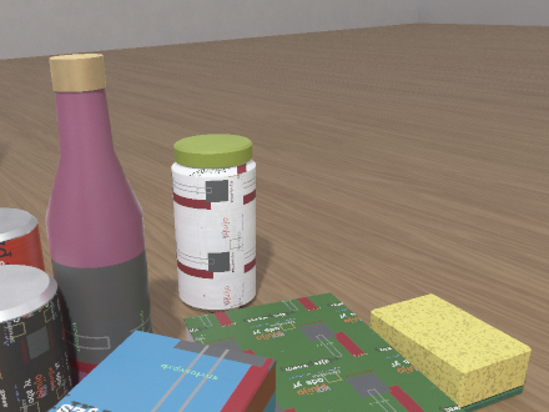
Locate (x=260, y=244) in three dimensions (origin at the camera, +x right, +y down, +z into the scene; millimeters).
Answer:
(-16, 43, 695)

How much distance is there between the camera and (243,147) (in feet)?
1.659

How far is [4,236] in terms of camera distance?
0.417 meters

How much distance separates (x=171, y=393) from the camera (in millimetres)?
235

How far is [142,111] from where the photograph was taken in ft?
4.944

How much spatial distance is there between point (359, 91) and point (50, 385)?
4.892 feet

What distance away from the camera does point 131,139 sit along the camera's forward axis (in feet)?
3.993

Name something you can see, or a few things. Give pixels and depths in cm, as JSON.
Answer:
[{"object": "bottle", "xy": [94, 222], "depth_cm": 34.5}, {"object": "book", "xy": [344, 408], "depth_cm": 36.6}, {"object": "jar", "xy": [215, 221], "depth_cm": 50.6}]

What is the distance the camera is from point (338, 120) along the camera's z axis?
1.361 meters

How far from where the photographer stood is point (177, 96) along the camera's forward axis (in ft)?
5.635

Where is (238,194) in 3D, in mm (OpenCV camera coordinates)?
(-29, -10, 508)

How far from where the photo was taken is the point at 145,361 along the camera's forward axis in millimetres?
257

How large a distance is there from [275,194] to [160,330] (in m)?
0.395
